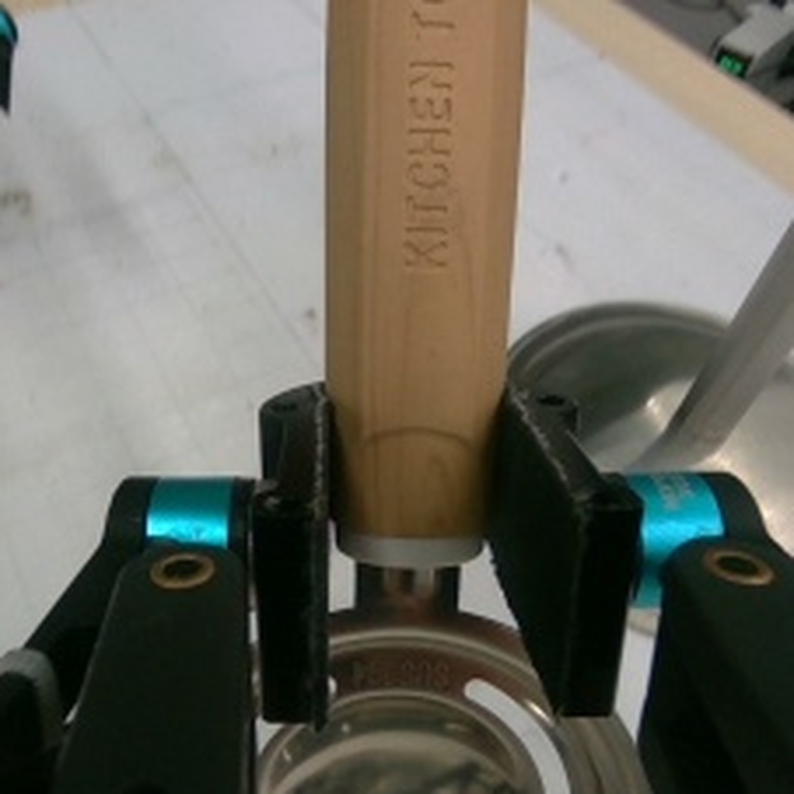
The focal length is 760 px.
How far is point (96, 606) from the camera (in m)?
0.071
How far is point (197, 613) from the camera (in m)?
0.060
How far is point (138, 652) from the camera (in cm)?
5.6
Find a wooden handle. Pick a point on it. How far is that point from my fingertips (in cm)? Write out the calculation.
Where the fingertips would meet: at (391, 463), depth ≈ 11.2 cm
Wooden handle: at (417, 264), depth ≈ 9.0 cm
Forward = object depth − fingertip depth = 9.0 − 11.2 = -2.2 cm
Right of the fingertips ≈ 0.1 cm
Down from the fingertips ≈ -2.5 cm
Total distance = √(forward² + right² + down²) = √((-2.2)² + 0.1² + (-2.5)²) = 3.3 cm
